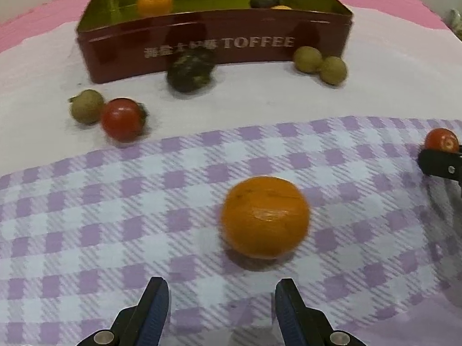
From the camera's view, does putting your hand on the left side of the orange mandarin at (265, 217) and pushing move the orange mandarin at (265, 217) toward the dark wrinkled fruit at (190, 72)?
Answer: no
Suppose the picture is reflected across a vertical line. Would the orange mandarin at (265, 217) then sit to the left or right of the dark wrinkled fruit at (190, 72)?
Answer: left
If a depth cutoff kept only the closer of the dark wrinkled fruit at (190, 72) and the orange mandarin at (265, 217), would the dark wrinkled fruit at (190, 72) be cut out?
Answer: yes
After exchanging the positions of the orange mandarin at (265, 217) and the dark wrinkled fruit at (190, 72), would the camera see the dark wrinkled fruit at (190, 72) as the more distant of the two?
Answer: no
